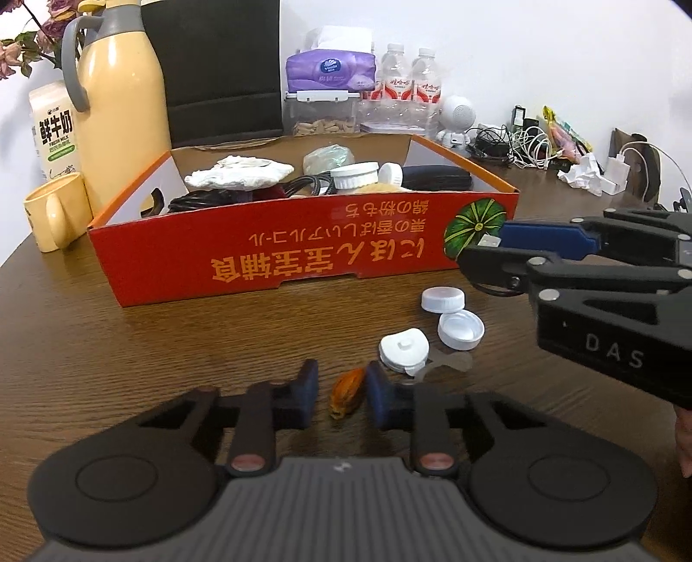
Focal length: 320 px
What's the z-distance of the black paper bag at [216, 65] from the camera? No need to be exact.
39 centimeters

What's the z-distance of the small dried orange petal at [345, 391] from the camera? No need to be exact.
15 centimeters

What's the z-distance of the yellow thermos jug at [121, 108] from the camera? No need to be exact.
28 centimeters

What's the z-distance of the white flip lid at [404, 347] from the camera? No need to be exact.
18 centimeters

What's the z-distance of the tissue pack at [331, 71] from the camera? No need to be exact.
41 centimeters

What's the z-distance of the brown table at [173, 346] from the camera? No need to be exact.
19 centimeters

